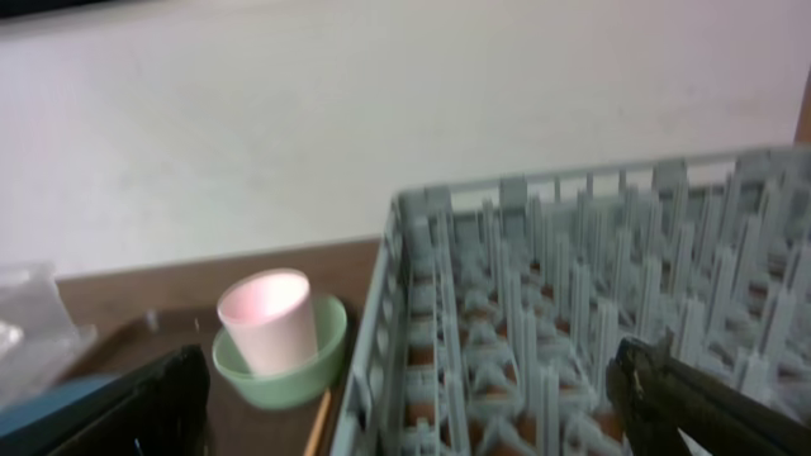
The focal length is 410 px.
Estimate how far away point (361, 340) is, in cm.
26.1
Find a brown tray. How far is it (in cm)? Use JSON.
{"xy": [249, 431], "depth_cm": 33.1}
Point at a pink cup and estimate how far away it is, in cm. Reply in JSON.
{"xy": [266, 342], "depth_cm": 32.0}
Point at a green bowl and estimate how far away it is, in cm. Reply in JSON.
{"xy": [285, 390], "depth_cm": 32.5}
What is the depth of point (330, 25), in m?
0.535
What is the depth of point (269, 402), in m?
0.330
